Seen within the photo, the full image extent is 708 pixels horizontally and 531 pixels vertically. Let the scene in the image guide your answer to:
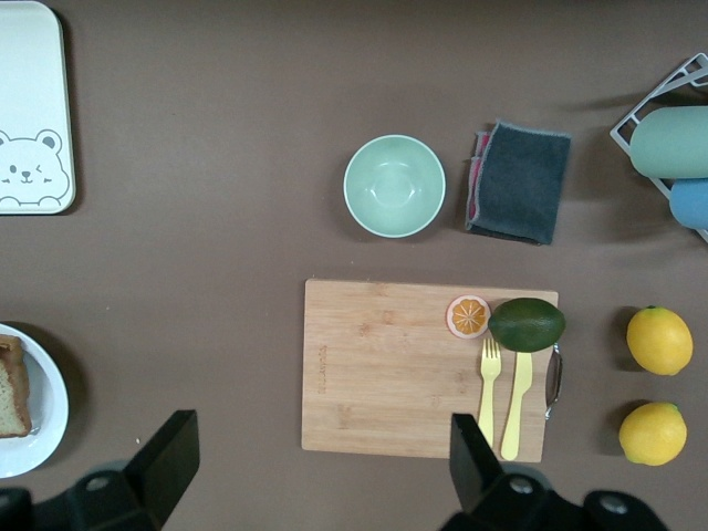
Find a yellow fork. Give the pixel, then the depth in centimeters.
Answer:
[488,388], 56.7 centimeters

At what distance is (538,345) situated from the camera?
502 millimetres

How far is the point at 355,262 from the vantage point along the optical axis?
0.573m

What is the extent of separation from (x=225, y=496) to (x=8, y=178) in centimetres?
53.5

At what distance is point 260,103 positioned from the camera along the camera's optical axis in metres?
0.556

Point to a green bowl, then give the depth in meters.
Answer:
[393, 186], 0.548 meters

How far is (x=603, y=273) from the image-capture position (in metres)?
0.562

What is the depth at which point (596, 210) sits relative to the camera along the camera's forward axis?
553 mm

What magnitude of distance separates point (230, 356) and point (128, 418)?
180 millimetres

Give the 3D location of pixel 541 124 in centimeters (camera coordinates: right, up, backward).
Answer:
(23.6, 18.3, -54.5)

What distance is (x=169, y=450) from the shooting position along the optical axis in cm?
12.7

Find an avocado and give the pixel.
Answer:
(528, 325)

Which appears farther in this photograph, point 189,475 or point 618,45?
point 618,45

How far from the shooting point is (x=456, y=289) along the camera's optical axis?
558mm

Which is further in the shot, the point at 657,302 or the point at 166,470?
the point at 657,302

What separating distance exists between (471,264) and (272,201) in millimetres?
277

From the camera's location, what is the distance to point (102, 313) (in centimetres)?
59.6

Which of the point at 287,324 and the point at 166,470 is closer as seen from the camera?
the point at 166,470

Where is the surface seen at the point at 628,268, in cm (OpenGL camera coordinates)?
(35.9, -0.1, -56.0)

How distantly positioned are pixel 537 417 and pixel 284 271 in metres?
0.393

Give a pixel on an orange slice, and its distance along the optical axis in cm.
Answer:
[467,316], 55.6 cm
